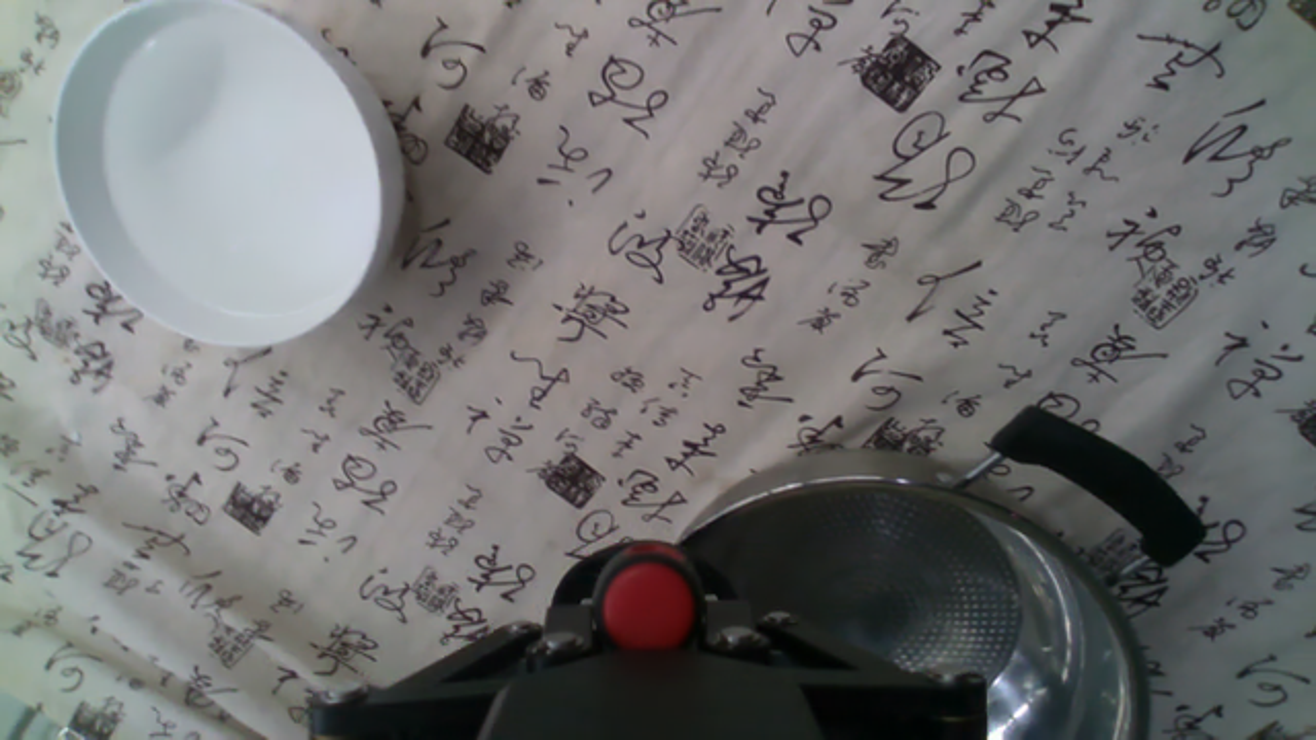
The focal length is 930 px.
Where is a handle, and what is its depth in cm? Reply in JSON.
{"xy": [1039, 440], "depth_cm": 42.9}
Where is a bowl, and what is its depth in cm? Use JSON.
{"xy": [231, 161], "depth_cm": 53.3}
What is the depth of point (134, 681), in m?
0.67
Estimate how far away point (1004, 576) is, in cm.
56.6
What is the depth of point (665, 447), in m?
0.58
